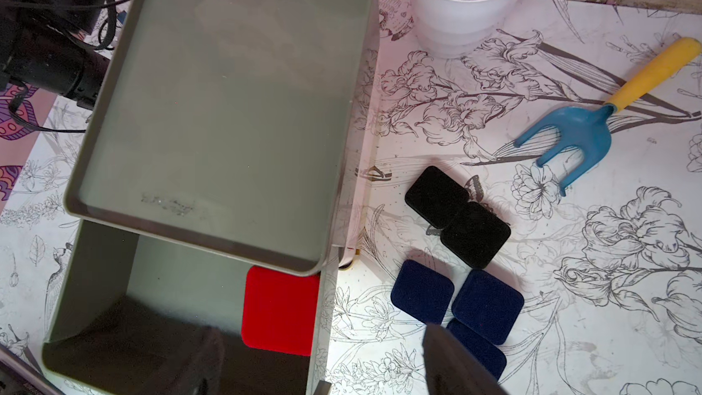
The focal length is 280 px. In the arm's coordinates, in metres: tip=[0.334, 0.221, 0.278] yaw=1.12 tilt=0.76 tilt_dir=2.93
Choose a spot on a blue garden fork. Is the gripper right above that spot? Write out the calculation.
Blue garden fork: at (581, 125)
Going straight down, the gripper lands at: (370, 288)
Error right in the image ≈ 0.248 m
Error up in the image ≈ 0.171 m
Image right, in the arm's axes = (cos(yaw), sin(yaw)) = (cos(1.12), sin(1.12)) = (0.436, 0.900)
Image up, in the arm's axes = (-sin(yaw), cos(yaw)) = (-0.900, 0.436)
Move = error right × image right + error up × image up = 0.248 × (0.436, 0.900) + 0.171 × (-0.900, 0.436) = (-0.046, 0.298) m
Goal = tip + move = (0.334, 0.221) + (-0.046, 0.298) = (0.288, 0.519) m
Distance to move = √((-0.046)² + 0.298²) = 0.302 m
Lined up (within 0.02 m)? 0.302 ≥ 0.02, so no
